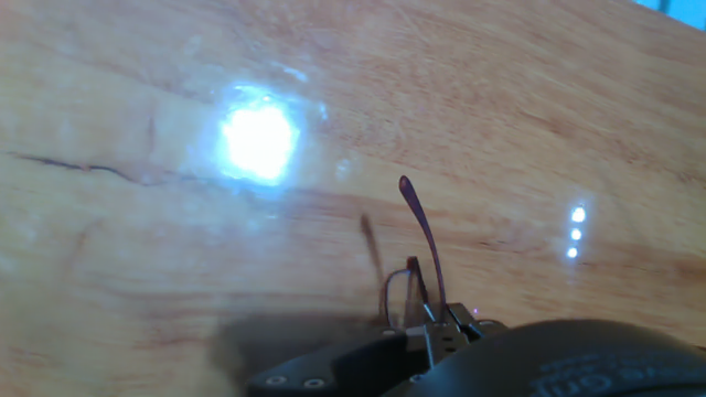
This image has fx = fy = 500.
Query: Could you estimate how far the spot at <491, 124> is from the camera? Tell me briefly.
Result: The distance between the lens and the spot at <491, 124> is 13.2 in.
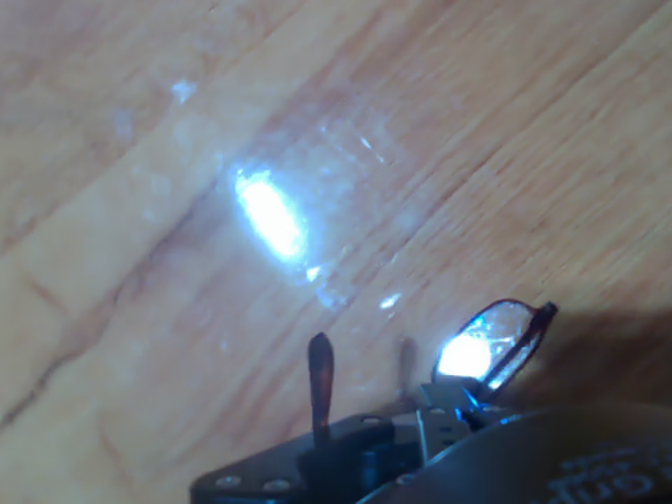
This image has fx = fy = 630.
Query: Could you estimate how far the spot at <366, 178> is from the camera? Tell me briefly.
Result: The distance between the lens and the spot at <366, 178> is 10.4 in.
